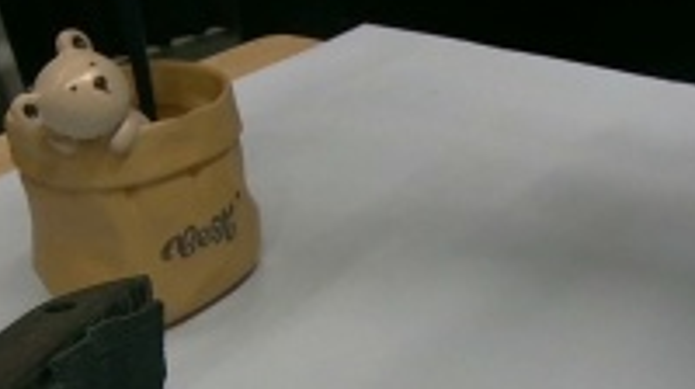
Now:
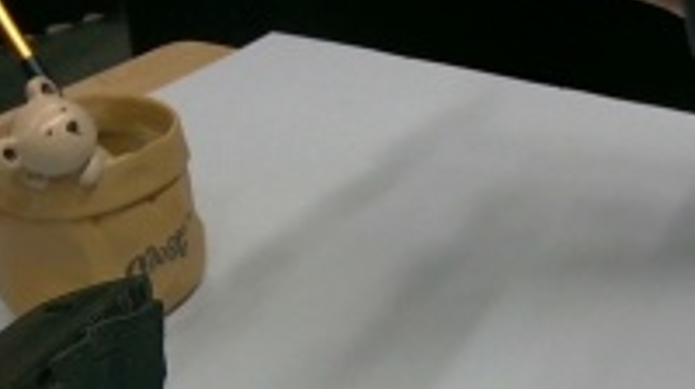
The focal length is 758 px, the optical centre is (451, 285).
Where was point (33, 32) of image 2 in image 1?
[158, 45]
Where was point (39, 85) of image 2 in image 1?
[71, 37]
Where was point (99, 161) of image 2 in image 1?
[133, 125]
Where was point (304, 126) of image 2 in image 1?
[384, 115]
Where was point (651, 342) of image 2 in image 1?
out of view
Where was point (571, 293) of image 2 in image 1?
[669, 301]
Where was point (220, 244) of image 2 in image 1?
[278, 231]
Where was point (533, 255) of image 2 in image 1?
[626, 256]
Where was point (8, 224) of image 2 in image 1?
[41, 193]
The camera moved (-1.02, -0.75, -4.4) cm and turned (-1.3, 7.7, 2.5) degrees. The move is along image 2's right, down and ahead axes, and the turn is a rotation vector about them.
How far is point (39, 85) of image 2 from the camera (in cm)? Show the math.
Same point in image 1: (71, 37)
Lens distortion: small
With the camera's turn undone = (71, 37) rotated by (1.3, -7.7, -2.5) degrees = (-83, 17)
Shift in x = -83 - 39 = -122 px
Pixels from centre = -83 - 451 = -534 px
Depth = (focal length * move right - pixels from centre * move ahead) / shift = (758 * (-1.02) - (-534) * (-4.4)) / (-122) = (-773.16 - 2349.6) / (-122) = -3122.76 / (-122) = 25.6 cm
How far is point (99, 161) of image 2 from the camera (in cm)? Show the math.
Same point in image 1: (133, 125)
Lens distortion: small
With the camera's turn undone = (133, 125) rotated by (1.3, -7.7, -2.5) degrees = (-5, 112)
Shift in x = -5 - 99 = -104 px
Pixels from centre = -5 - 451 = -456 px
Depth = (focal length * move right - pixels from centre * move ahead) / shift = (758 * (-1.02) - (-456) * (-4.4)) / (-104) = (-773.16 - 2006.4) / (-104) = -2779.56 / (-104) = 26.7 cm
